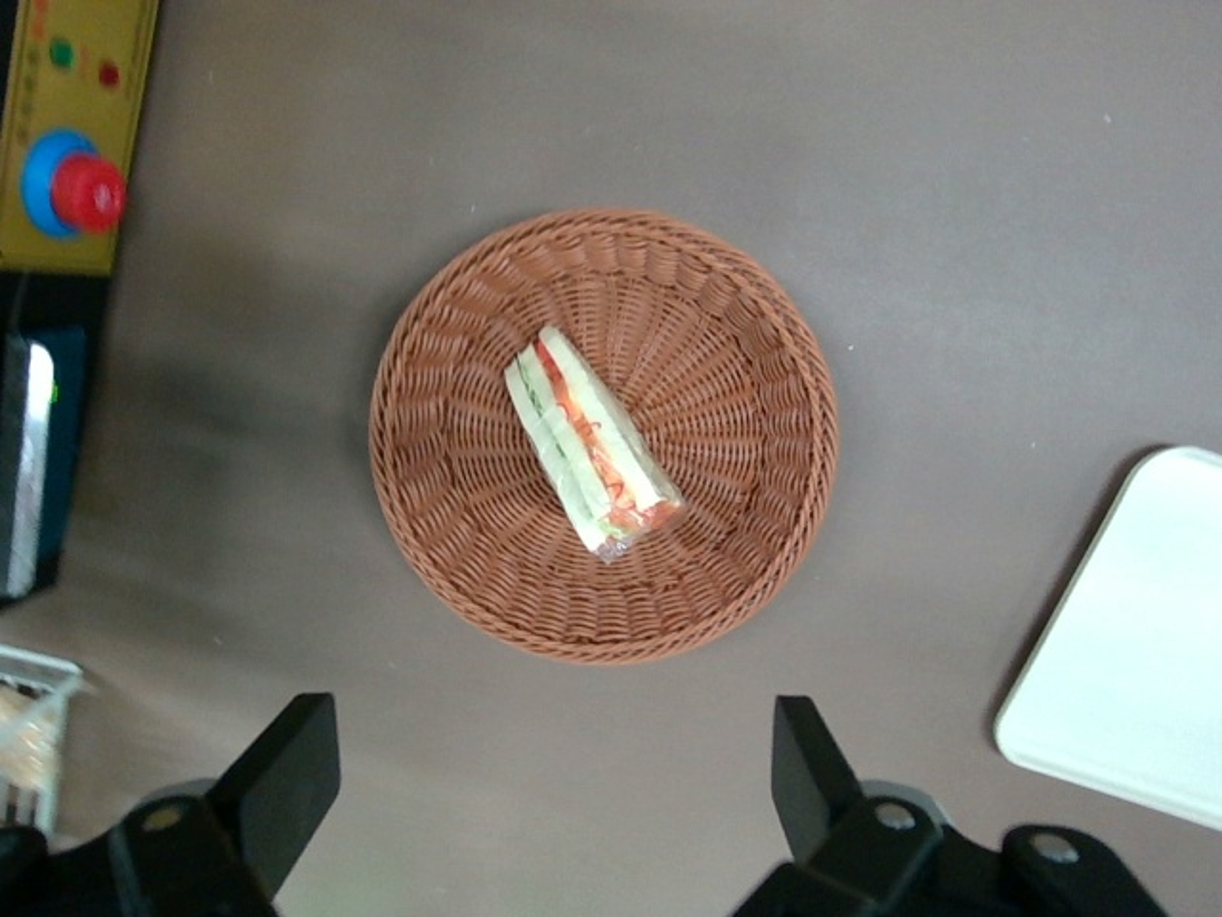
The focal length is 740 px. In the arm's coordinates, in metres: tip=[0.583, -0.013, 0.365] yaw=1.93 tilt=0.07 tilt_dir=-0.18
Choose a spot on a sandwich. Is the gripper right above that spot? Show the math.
Sandwich: pixel (587, 461)
Spot straight below the gripper: (607, 461)
Offset right in the picture ~ -0.011 m
Offset up in the picture ~ -0.001 m
Picture right, in the arm's axes = (cos(yaw), sin(yaw)) = (cos(1.93), sin(1.93)) = (-0.352, 0.936)
Picture up, in the arm's axes = (-sin(yaw), cos(yaw)) = (-0.936, -0.352)
Move = offset right * picture right + offset up * picture up = -0.011 * (-0.352, 0.936) + (-0.001) * (-0.936, -0.352) = (0.005, -0.010) m
Goal = tip + move = (0.583, -0.013) + (0.005, -0.010) = (0.588, -0.023) m
Distance to move = sqrt(0.005**2 + (-0.010)**2) = 0.011 m
Lined up (within 0.02 m)? 0.011 < 0.02, so yes
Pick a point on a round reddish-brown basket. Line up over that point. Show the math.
Round reddish-brown basket: pixel (440, 516)
Spot straight below the gripper: (607, 461)
Offset right in the picture ~ -0.118 m
Offset up in the picture ~ -0.055 m
Picture right, in the arm's axes = (cos(yaw), sin(yaw)) = (cos(1.93), sin(1.93)) = (-0.352, 0.936)
Picture up, in the arm's axes = (-sin(yaw), cos(yaw)) = (-0.936, -0.352)
Move = offset right * picture right + offset up * picture up = -0.118 * (-0.352, 0.936) + (-0.055) * (-0.936, -0.352) = (0.093, -0.091) m
Goal = tip + move = (0.583, -0.013) + (0.093, -0.091) = (0.676, -0.104) m
Distance to move = sqrt(0.093**2 + (-0.091)**2) = 0.130 m
Lined up already (within 0.02 m)? 0.130 >= 0.02, so no
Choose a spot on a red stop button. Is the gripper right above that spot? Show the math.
Red stop button: pixel (90, 193)
Spot straight below the gripper: (607, 461)
Offset right in the picture ~ -0.282 m
Offset up in the picture ~ 0.149 m
Picture right, in the arm's axes = (cos(yaw), sin(yaw)) = (cos(1.93), sin(1.93)) = (-0.352, 0.936)
Picture up, in the arm's axes = (-sin(yaw), cos(yaw)) = (-0.936, -0.352)
Move = offset right * picture right + offset up * picture up = -0.282 * (-0.352, 0.936) + 0.149 * (-0.936, -0.352) = (-0.040, -0.316) m
Goal = tip + move = (0.583, -0.013) + (-0.040, -0.316) = (0.543, -0.329) m
Distance to move = sqrt((-0.040)**2 + (-0.316)**2) = 0.319 m
Lined up (within 0.02 m)? 0.319 >= 0.02, so no
